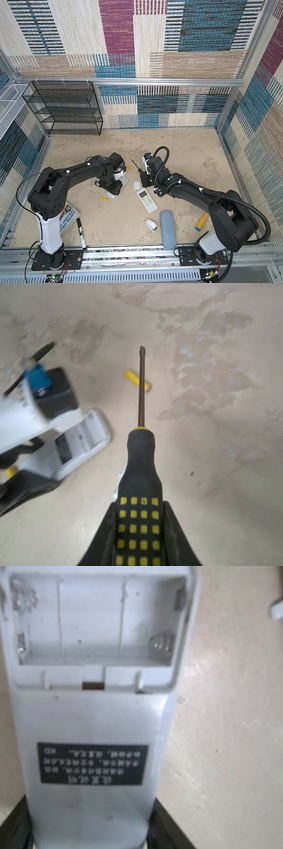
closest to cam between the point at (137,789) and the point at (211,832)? The point at (137,789).
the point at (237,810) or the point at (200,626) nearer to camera The point at (200,626).
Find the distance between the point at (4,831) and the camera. 54 mm.
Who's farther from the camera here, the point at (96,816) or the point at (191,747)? The point at (191,747).
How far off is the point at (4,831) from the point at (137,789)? 48 mm.
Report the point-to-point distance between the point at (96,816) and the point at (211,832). 94 mm.
